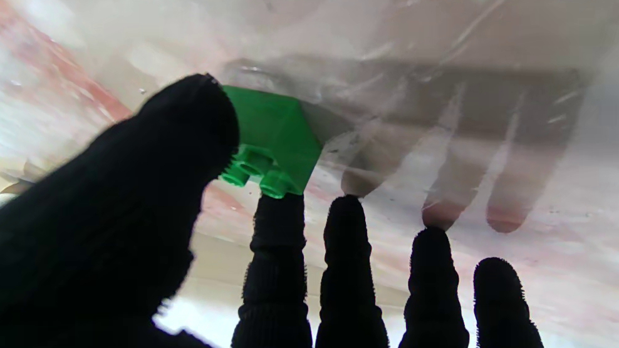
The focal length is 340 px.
### Is point (426, 89) in excess of 60 millimeters from the lens? True or false?
True

### Is point (15, 46) in excess of 280 millimeters from the lens? True or false?
False

### Is point (534, 72) in excess of 50 millimeters from the lens? True or false?
True

### Is point (173, 321) in excess of 900 millimeters from the lens? True or false?
False

